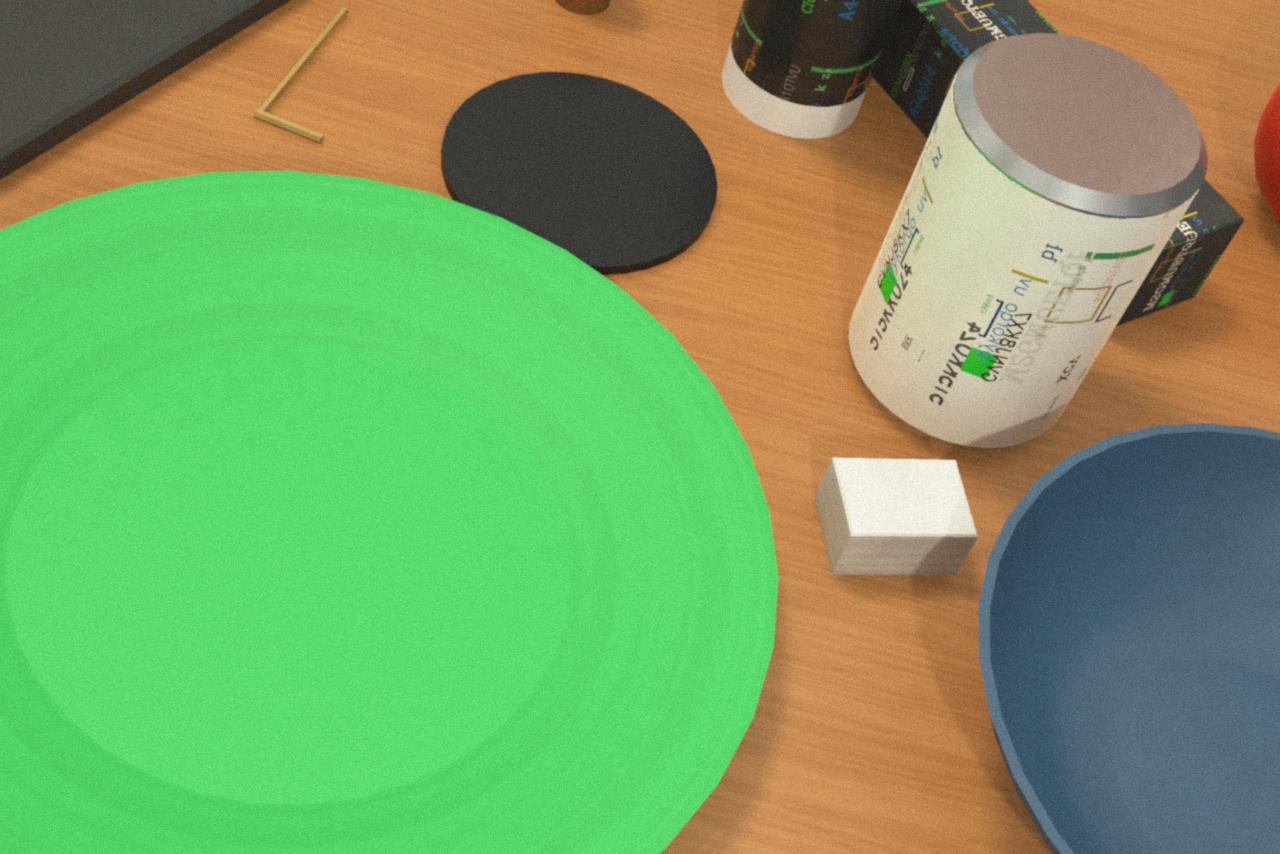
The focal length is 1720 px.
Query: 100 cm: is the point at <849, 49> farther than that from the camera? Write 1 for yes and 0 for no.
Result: 0
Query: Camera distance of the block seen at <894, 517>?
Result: 48.8 cm or so.
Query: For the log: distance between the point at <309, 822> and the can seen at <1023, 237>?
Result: Around 24.1 cm, point to point.
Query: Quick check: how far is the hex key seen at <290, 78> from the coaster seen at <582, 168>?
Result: ~10.3 cm
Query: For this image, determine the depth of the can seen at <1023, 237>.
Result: Roughly 46.7 cm from the viewpoint.
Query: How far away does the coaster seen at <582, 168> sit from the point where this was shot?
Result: 57.8 cm.
